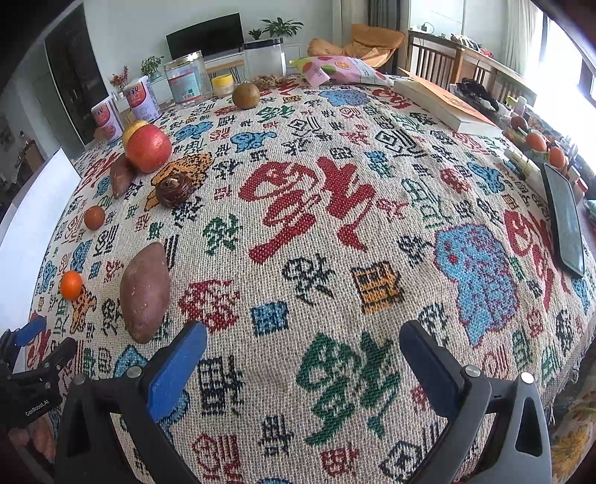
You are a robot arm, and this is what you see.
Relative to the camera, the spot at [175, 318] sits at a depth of 14.3 cm.
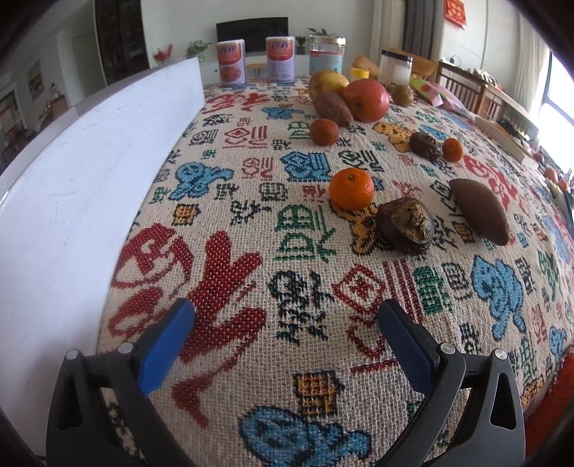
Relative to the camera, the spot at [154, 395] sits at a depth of 7.9 cm.
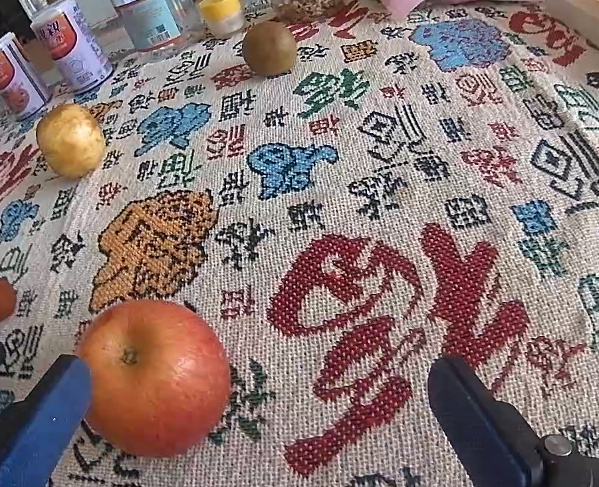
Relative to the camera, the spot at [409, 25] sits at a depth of 35.0 cm.
